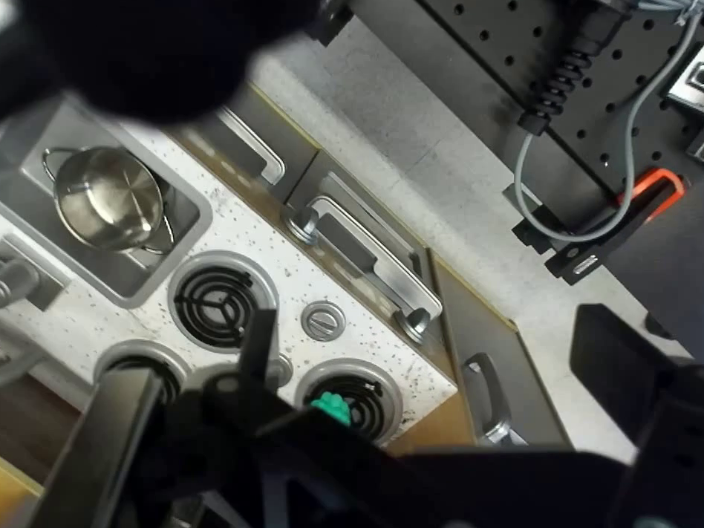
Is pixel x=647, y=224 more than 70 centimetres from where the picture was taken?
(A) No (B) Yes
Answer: A
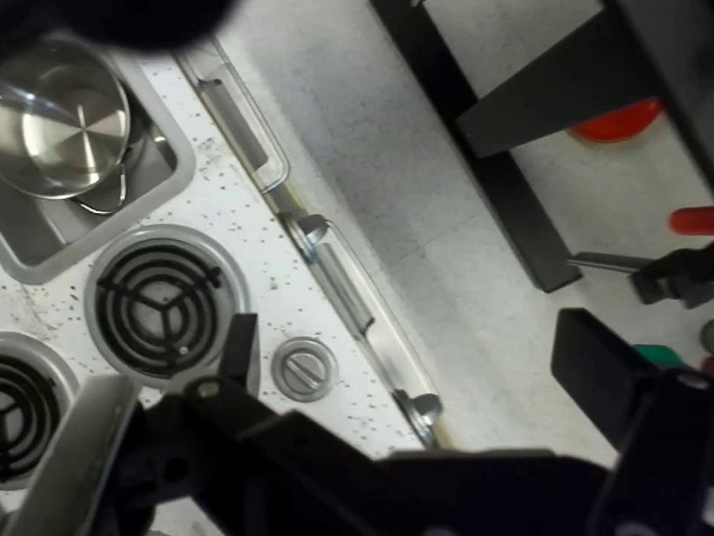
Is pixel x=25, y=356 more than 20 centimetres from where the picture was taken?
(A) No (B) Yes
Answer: B
